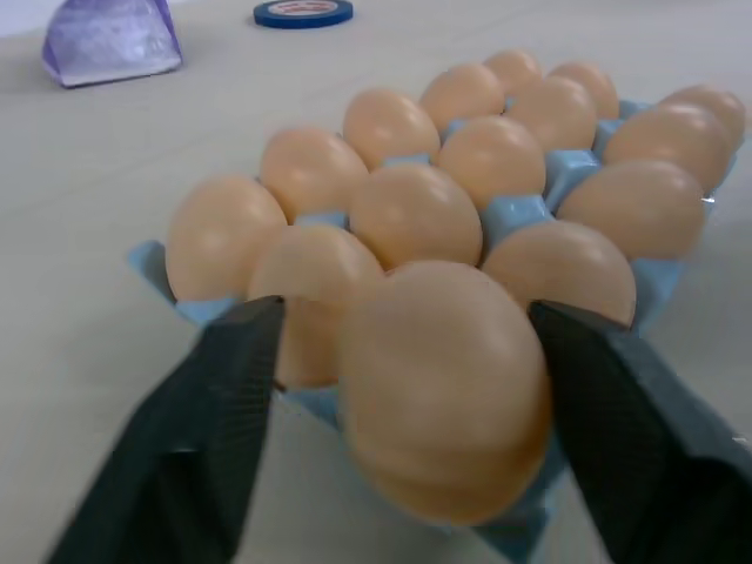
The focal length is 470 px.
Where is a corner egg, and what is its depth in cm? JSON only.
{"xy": [445, 387], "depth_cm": 7.5}
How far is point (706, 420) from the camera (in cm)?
6.0
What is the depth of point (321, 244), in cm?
11.4
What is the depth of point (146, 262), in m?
0.157
